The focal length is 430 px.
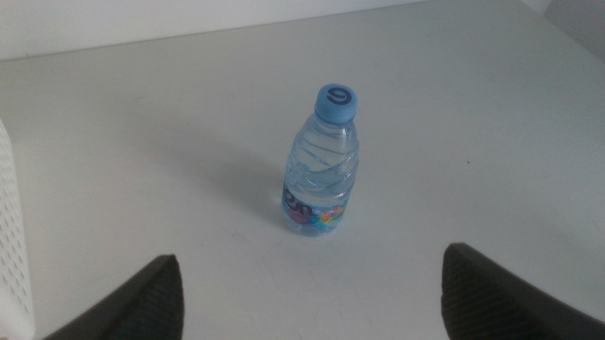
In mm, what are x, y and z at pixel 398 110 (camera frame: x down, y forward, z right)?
(-79, 572, 128)

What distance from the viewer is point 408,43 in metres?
0.685

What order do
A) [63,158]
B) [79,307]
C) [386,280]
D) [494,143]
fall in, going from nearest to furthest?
[79,307], [386,280], [63,158], [494,143]

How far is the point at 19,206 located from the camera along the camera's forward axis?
0.410m

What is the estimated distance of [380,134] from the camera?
1.764ft

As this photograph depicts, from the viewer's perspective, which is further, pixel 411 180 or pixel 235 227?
pixel 411 180

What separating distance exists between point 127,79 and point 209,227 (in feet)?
0.846

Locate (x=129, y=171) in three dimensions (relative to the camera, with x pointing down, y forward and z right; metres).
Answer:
(0.001, 0.457, -0.183)

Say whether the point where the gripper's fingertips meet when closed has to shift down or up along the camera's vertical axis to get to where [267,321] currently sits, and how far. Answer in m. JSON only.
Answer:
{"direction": "down", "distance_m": 0.097}

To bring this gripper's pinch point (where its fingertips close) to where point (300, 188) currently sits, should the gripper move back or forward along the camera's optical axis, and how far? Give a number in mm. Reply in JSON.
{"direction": "forward", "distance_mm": 252}

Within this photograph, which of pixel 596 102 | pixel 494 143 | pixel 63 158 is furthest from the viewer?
pixel 596 102

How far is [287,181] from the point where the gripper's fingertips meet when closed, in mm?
266

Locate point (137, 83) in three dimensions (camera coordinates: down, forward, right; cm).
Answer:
(-11.2, 55.4, -21.2)

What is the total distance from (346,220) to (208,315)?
0.165 meters

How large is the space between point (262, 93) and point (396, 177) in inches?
8.25

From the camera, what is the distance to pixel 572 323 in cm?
7.5

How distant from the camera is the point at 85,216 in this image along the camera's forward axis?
41.6cm

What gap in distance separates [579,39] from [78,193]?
0.953 m

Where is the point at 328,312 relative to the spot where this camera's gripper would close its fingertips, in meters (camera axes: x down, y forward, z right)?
(0.093, 0.256, 0.019)

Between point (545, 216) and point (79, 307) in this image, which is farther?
point (545, 216)

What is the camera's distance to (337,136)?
0.326m

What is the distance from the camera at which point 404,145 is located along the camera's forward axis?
1.730 feet

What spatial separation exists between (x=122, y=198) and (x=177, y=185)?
0.054 meters

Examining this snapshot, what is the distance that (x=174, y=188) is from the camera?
0.448m

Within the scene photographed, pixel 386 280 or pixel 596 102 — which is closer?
pixel 386 280

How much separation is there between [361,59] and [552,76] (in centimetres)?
29.5

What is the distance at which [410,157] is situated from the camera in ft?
1.691
